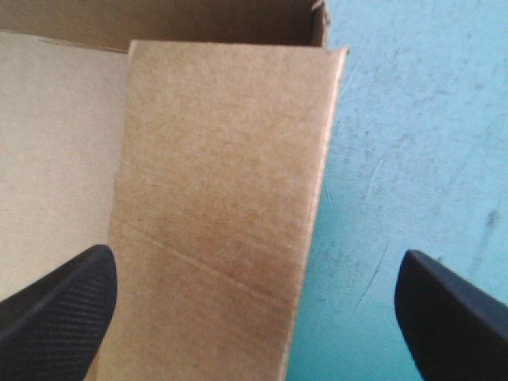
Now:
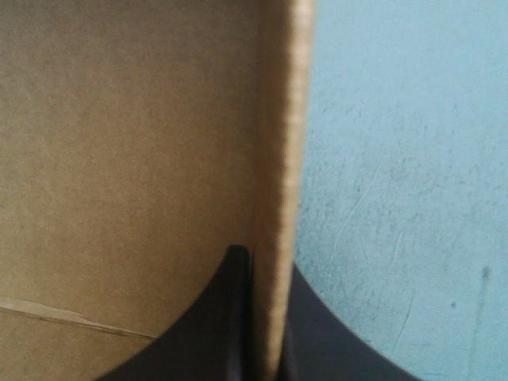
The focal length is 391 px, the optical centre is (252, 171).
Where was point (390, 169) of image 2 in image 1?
[373, 68]
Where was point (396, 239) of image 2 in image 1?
[372, 169]
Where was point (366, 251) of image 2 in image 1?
[328, 186]
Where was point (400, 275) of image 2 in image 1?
[373, 219]
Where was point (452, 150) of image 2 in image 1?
[468, 36]
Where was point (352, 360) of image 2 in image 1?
on the gripper
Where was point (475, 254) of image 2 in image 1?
[482, 190]
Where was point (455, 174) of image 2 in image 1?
[469, 73]
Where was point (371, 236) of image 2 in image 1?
[336, 166]
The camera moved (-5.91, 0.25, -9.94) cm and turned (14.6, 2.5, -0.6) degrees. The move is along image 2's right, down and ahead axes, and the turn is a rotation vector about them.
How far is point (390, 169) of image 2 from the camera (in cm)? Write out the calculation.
In image 1: (373, 68)
Lens distortion: small
Corrected for the turn = (373, 68) rotated by (-14.6, -2.5, 0.6) degrees = (351, 172)
Disparity in x = 351 - 390 = -39 px
Pixels from centre = 351 - 252 = 99 px
Depth = (focal length * move right - pixels from centre * move ahead) / disparity = (391 * (-5.91) - 99 * (-9.94)) / (-39) = (-2310.81 - (-984.06)) / (-39) = -1326.75 / (-39) = 34.0 cm
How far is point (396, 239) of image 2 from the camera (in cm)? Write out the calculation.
In image 1: (372, 169)
Lens distortion: small
Corrected for the turn = (372, 169) rotated by (-14.6, -2.5, 0.6) degrees = (356, 271)
Disparity in x = 356 - 396 = -40 px
Pixels from centre = 356 - 252 = 104 px
Depth = (focal length * move right - pixels from centre * move ahead) / disparity = (391 * (-5.91) - 104 * (-9.94)) / (-40) = (-2310.81 - (-1033.76)) / (-40) = -1277.05 / (-40) = 31.9 cm
